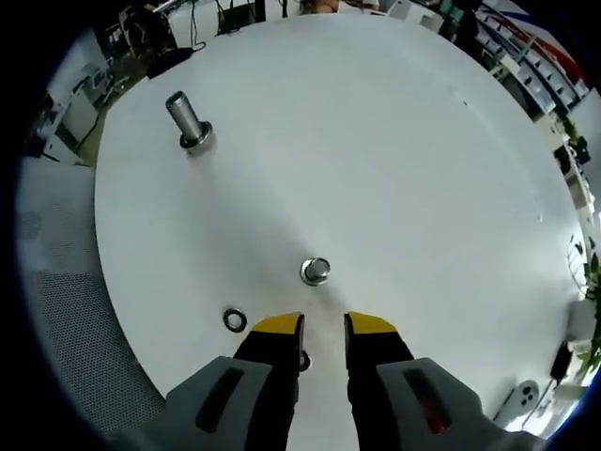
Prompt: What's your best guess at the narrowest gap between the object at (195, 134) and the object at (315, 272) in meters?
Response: 0.13 m

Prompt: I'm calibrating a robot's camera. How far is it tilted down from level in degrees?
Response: 74 deg

